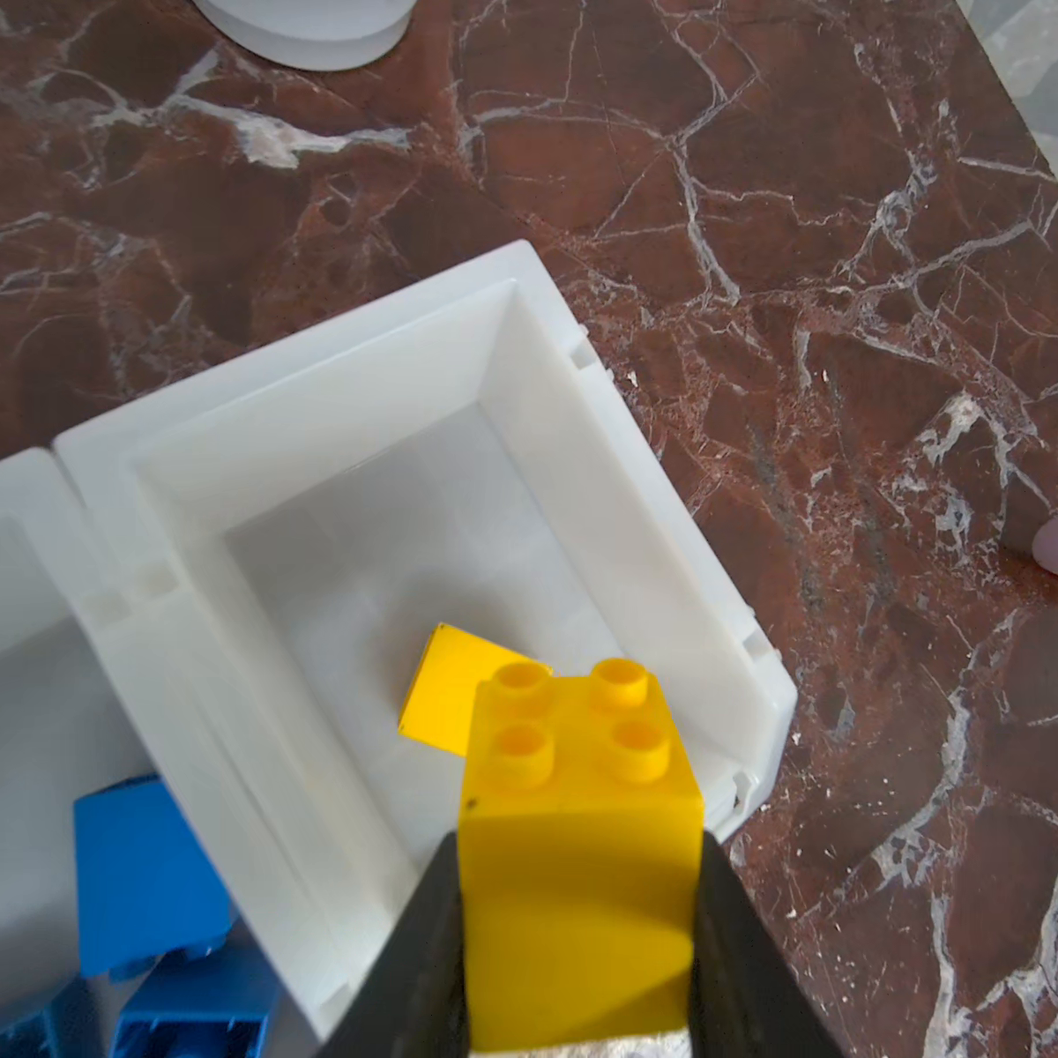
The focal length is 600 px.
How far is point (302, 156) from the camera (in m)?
0.23
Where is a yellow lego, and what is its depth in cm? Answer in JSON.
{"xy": [584, 806], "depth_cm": 7.7}
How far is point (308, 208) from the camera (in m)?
0.23
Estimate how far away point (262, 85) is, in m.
0.23
